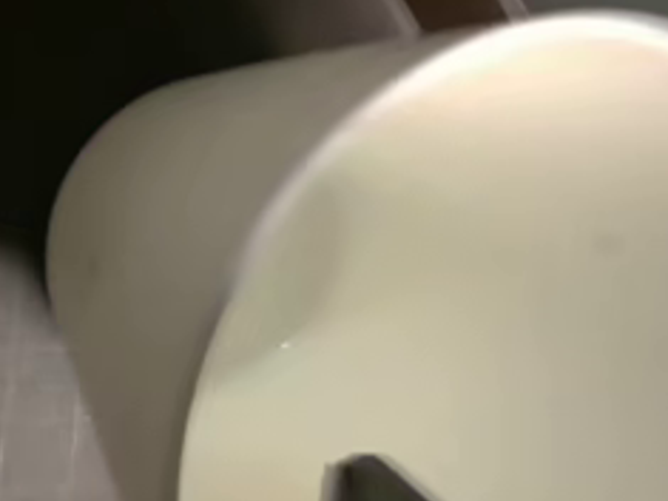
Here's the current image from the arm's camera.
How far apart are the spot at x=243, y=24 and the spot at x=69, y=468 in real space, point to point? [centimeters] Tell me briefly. About 8.3 cm, straight-line.
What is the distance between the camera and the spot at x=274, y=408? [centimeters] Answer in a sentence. The depth is 15.9 cm.
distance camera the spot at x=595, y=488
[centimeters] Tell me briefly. Roughly 12.9 cm.
